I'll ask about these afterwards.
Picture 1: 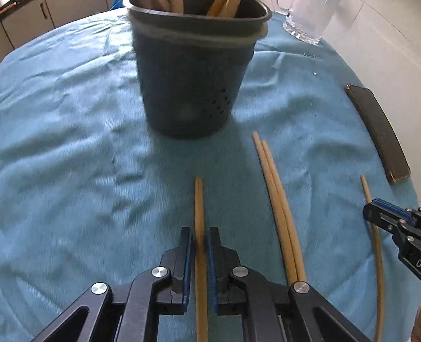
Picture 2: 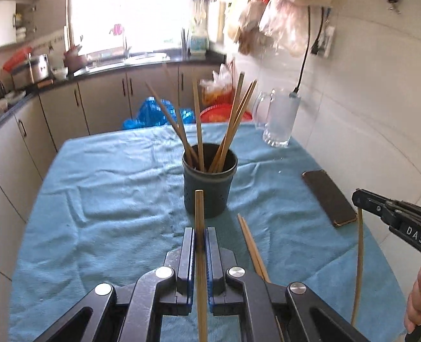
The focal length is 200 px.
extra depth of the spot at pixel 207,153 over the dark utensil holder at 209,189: 4 cm
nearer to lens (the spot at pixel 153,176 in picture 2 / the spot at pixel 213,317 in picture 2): The spot at pixel 213,317 in picture 2
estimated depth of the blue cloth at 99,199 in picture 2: 33 cm
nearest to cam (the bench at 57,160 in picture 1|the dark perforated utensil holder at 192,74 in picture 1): The dark perforated utensil holder
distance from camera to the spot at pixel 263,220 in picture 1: 14 cm
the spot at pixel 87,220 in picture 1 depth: 12 cm
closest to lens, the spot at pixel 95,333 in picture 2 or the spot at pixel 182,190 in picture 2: The spot at pixel 95,333 in picture 2
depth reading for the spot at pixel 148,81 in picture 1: 11 cm
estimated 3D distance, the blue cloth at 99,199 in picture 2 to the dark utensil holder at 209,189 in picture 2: 22 cm
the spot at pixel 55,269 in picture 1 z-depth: 10 cm
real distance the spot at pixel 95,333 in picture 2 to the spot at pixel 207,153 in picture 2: 30 cm
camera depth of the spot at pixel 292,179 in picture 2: 43 cm
